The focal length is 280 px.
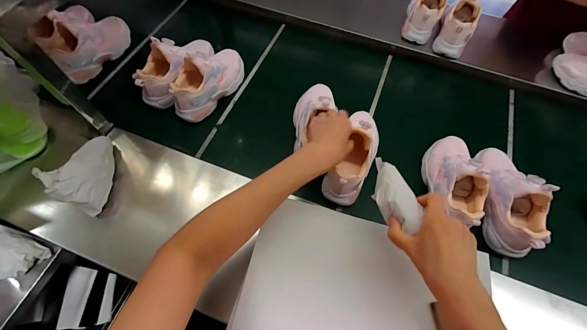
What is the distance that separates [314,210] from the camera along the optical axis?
0.446 meters

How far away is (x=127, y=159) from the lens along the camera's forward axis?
696mm

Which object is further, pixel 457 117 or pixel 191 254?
pixel 457 117

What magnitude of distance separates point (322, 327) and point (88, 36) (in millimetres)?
783

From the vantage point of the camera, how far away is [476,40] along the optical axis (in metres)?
1.036

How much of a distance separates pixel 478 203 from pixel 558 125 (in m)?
0.480

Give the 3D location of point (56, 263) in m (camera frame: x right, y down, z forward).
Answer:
(-0.444, 0.185, 0.524)

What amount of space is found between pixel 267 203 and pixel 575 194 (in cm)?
75.2

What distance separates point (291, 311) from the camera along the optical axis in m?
0.401

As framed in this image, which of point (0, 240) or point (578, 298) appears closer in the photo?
point (0, 240)

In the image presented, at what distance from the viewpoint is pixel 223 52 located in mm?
685

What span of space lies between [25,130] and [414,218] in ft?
2.355

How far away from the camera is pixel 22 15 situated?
15.16 inches

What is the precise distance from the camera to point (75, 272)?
795mm

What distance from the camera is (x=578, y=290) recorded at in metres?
0.606

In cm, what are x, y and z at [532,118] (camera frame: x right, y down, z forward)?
(66.4, -12.9, 77.7)

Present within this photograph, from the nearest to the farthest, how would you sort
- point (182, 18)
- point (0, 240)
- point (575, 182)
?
point (0, 240) → point (575, 182) → point (182, 18)

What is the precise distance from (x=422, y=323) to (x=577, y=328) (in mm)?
273

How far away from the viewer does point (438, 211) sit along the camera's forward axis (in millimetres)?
335

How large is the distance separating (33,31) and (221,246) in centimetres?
70.5

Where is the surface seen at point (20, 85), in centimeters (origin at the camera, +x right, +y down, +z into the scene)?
(-52.1, -15.1, 53.4)

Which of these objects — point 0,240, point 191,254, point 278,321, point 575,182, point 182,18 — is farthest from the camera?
point 182,18

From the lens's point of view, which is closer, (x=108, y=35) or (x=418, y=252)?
(x=418, y=252)
